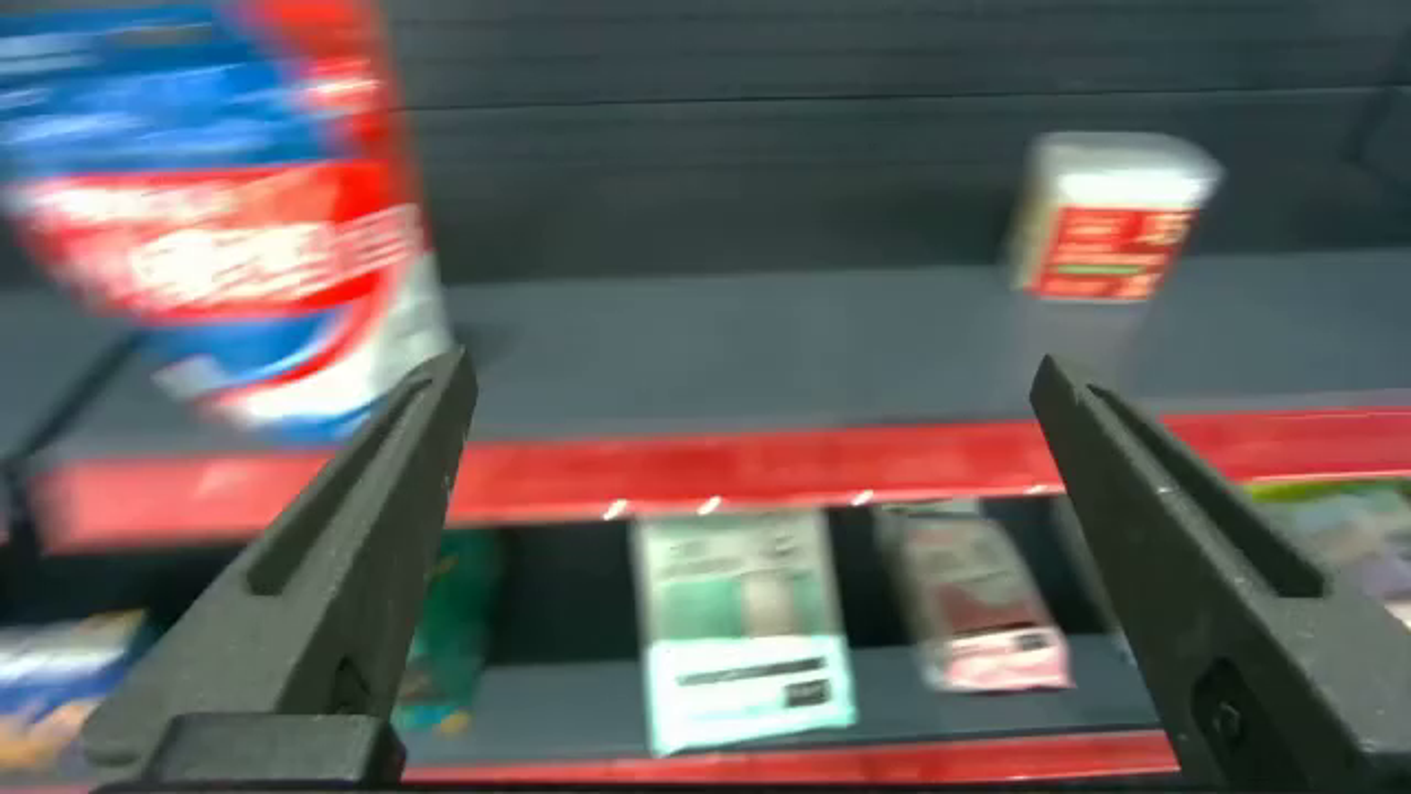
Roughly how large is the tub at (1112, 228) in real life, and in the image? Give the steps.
Actual size: about 9.1 cm
Opposite edges: (1110, 299), (1117, 133)
Size in pixels = sqrt((1117 - 1110)^2 + (299 - 133)^2) = 166 px
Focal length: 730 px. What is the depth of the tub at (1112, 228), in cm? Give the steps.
Depth = focal length * actual size / size in pixels = 730 * 9.1 / 166 = 40.0 cm
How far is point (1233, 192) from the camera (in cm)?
51.7
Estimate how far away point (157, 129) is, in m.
0.279
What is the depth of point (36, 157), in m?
0.287
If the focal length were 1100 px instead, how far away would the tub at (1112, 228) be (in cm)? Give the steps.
Depth = focal length * actual size / size in pixels = 1100 * 9.1 / 166 = 60.3 cm
